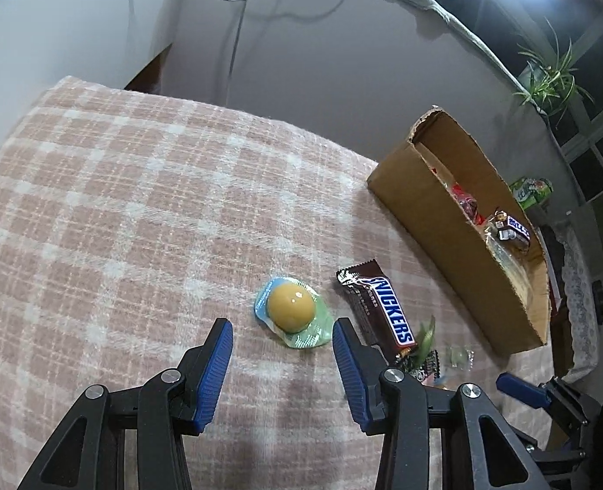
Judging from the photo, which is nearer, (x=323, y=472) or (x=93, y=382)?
(x=93, y=382)

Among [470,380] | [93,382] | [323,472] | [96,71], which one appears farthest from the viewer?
[96,71]

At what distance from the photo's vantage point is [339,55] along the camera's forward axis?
1.563 ft

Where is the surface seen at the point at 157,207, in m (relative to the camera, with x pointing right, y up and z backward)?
(-0.088, 0.024, -0.147)

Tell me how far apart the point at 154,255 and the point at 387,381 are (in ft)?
0.435

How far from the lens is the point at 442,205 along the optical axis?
0.184 m

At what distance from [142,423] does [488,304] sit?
0.881ft

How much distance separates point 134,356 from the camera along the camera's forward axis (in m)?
0.109

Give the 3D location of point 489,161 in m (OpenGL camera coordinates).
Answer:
(0.243, 0.109, -0.271)

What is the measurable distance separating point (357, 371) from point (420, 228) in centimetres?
16.9

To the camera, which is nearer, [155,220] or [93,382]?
[93,382]

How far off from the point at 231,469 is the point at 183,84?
730 millimetres

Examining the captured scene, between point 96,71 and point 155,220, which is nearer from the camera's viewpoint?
point 155,220

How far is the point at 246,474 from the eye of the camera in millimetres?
103

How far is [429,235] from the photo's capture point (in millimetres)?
214

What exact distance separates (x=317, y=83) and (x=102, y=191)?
1.849ft

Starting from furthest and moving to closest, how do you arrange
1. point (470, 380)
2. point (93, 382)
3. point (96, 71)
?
point (96, 71) → point (470, 380) → point (93, 382)

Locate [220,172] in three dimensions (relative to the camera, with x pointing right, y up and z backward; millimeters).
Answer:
(-55, 51, -175)

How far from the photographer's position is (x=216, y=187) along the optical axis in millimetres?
170

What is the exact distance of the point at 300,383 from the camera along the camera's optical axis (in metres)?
0.140

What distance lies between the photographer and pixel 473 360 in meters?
0.210

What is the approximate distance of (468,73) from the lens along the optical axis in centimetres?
44.7

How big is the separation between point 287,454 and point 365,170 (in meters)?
0.235
